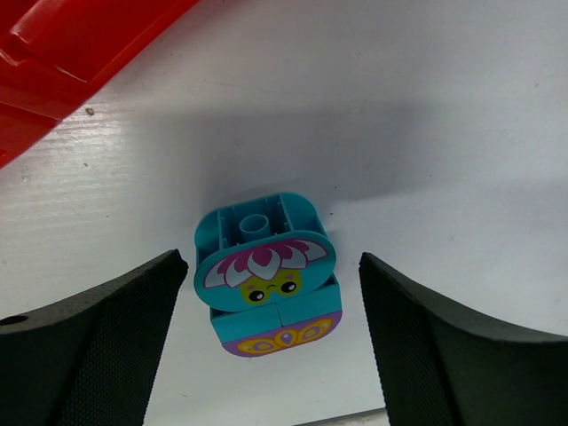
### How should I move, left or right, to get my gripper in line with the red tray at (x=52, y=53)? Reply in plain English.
To center on the red tray at (x=52, y=53), the arm must translate left.

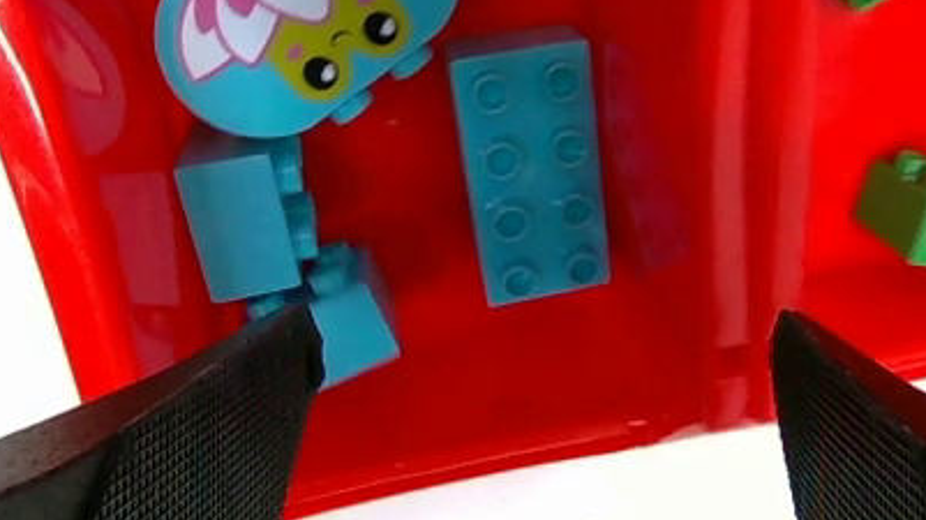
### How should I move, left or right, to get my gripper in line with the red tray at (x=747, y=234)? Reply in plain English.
To center on the red tray at (x=747, y=234), the arm must translate right.

